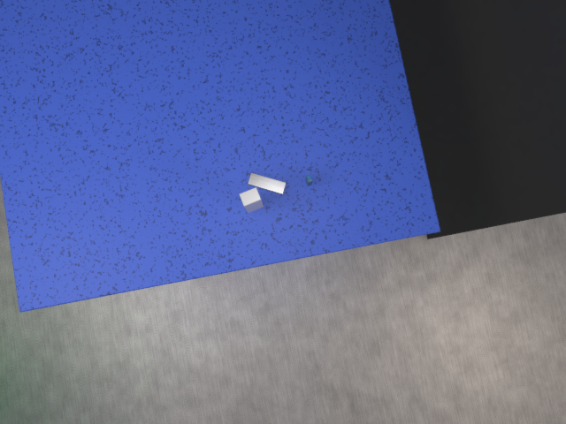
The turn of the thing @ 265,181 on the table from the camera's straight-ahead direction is 73 degrees.
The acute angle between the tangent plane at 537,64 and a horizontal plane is 90 degrees.
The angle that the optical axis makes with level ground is 84 degrees.
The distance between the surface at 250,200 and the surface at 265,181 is 5 in.
